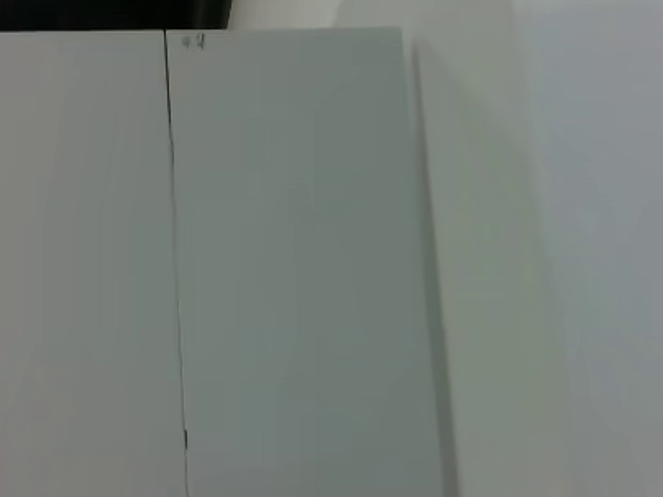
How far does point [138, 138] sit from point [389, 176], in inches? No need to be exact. It comes to 15 in.
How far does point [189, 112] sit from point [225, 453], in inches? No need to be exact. It comes to 20 in.
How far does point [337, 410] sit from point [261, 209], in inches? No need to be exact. It comes to 12 in.
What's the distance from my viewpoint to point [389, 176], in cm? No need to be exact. Point [389, 176] sits about 147 cm away.
